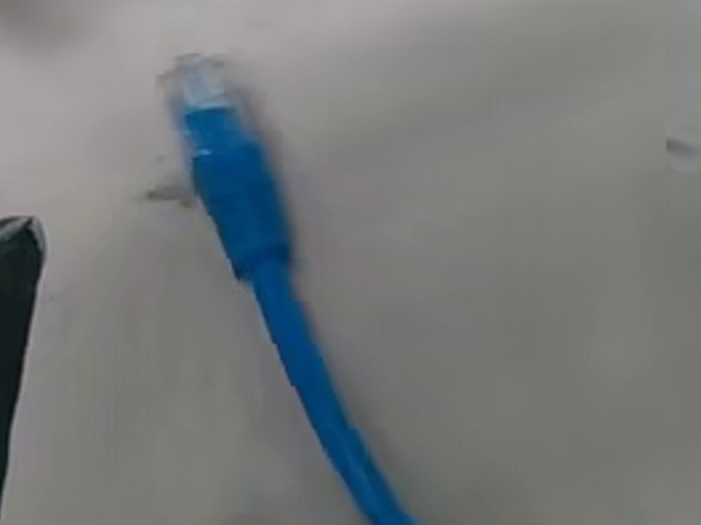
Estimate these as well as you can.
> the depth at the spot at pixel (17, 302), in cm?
about 9.6 cm
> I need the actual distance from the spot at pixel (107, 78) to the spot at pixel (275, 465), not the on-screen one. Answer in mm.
about 76 mm
